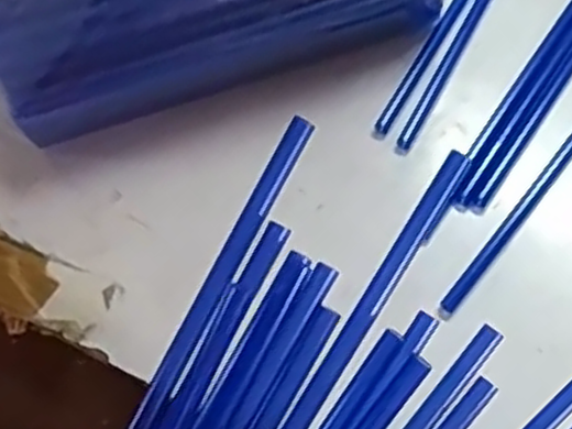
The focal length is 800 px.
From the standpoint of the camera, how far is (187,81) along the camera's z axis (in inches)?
18.67

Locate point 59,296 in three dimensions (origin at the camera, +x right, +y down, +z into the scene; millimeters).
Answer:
(-117, 45, 442)

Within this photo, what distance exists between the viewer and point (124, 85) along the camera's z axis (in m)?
0.463

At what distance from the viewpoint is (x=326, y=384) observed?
0.919 ft

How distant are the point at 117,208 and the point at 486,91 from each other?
22.3 cm

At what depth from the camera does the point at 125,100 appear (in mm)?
472

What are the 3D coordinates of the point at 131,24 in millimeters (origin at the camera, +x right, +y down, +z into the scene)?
(-80, -100, 451)

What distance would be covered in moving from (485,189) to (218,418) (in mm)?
220

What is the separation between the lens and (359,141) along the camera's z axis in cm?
46.7

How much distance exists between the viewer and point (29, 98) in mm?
451

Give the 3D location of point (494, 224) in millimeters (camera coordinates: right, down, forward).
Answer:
(114, 6, 427)

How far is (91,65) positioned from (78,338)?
0.476 feet

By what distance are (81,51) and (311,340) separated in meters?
0.239

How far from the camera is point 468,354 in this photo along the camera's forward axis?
0.279 meters

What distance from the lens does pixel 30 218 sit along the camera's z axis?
0.471 m

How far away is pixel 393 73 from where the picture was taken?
1.578ft

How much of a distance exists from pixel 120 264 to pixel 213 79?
0.119 m
